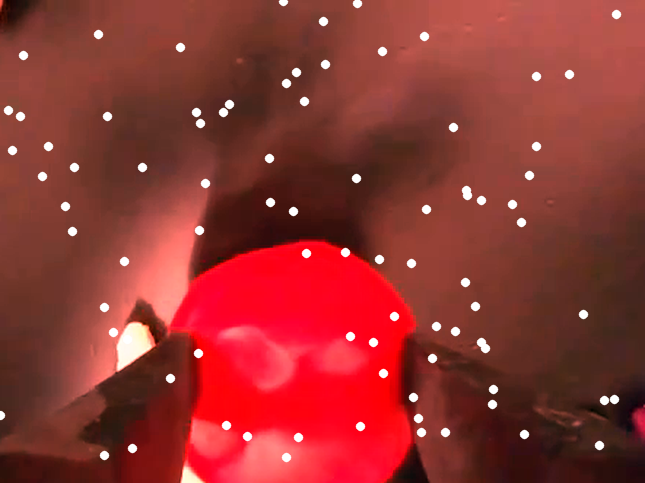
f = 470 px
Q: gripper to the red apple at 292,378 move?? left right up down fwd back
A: Left: 0.3cm, down: 0.0cm and back: 1.2cm.
